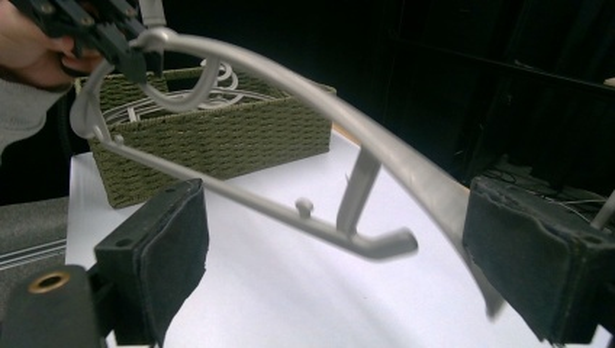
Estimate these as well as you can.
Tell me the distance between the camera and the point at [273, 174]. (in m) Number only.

0.53

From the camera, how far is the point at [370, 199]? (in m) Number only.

0.49

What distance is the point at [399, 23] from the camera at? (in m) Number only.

1.41

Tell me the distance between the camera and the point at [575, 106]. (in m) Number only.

1.53

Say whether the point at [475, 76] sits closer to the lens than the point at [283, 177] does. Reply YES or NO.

NO

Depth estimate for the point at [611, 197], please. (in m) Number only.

1.35

